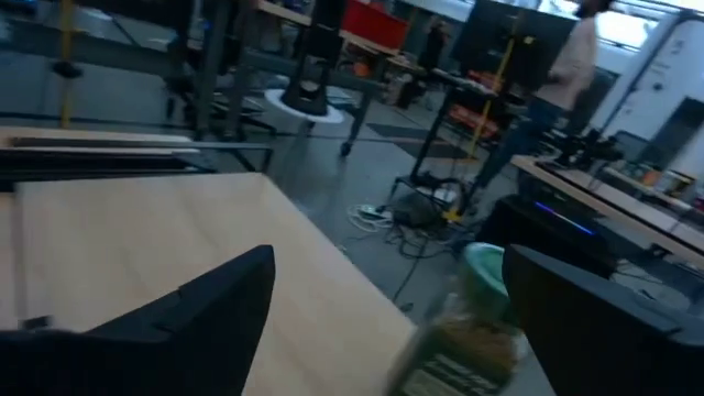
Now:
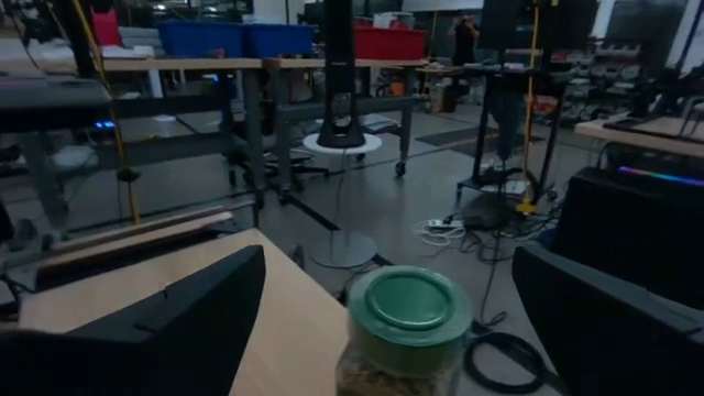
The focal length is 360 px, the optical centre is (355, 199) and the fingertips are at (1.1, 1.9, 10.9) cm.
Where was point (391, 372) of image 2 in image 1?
[494, 323]
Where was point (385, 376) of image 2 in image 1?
[484, 327]
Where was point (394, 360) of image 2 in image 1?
[498, 315]
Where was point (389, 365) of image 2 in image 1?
[492, 319]
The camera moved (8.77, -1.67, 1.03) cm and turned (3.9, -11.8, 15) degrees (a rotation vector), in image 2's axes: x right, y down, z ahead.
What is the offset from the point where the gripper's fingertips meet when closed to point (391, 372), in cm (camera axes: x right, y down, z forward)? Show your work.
Same point in image 1: (494, 323)
Lens distortion: small
Without the rotation = (494, 323) rotated by (-3.9, 11.8, -15) degrees = (629, 311)
Parallax in x = 629 − 391 = 238 px
Pixels from centre = 629 − 355 = 274 px
Depth = (focal length × move right − pixels from centre × move ahead) / parallax = (360 × 8.77 − 274 × 1.03) / 238 = (3157.2 − 282.22) / 238 = 2874.98 / 238 = 12.1 cm
Right of the camera = (x − centre x) × depth / focal length = (391 − 355) × 12.1 / 360 = 1.2 cm
Down from the camera = (y − centre y) × depth / focal length = (372 − 199) × 12.1 / 360 = 5.8 cm
From the fingertips = (right, down, depth) − fingertips = (1.2, 5.8, 12.1) − (1.1, 1.9, 10.9) = (0.1, 3.9, 1.2) cm
Between the fingers? no
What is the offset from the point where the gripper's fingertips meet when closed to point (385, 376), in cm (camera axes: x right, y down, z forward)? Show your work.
Same point in image 1: (484, 327)
Lens distortion: small
Without the rotation = (484, 327) rotated by (-3.9, 11.8, -15) degrees = (618, 318)
Parallax in x = 618 − 385 = 233 px
Pixels from centre = 618 − 355 = 263 px
Depth = (focal length × move right − pixels from centre × move ahead) / parallax = (360 × 8.77 − 263 × 1.03) / 233 = (3157.2 − 270.89) / 233 = 2886.31 / 233 = 12.4 cm
Right of the camera = (x − centre x) × depth / focal length = (385 − 355) × 12.4 / 360 = 1.0 cm
Down from the camera = (y − centre y) × depth / focal length = (376 − 199) × 12.4 / 360 = 6.1 cm
From the fingertips = (right, down, depth) − fingertips = (1.0, 6.1, 12.4) − (1.1, 1.9, 10.9) = (-0.1, 4.2, 1.5) cm
Between the fingers? no
